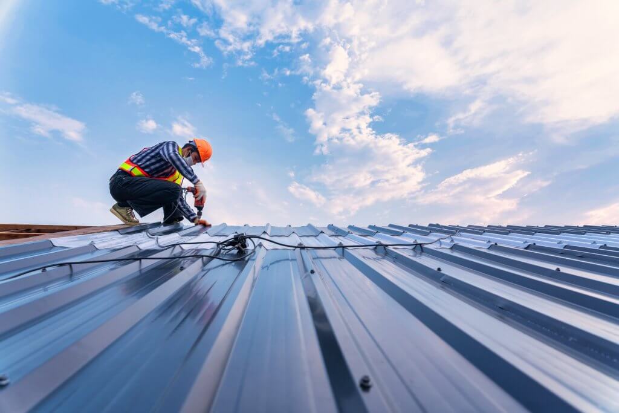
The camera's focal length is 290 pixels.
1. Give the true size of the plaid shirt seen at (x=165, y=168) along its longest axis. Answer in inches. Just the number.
33.7
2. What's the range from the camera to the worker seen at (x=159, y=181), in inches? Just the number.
116.2
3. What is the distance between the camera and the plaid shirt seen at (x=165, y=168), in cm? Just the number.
299.8
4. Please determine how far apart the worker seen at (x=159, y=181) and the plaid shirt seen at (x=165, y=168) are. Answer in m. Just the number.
0.161
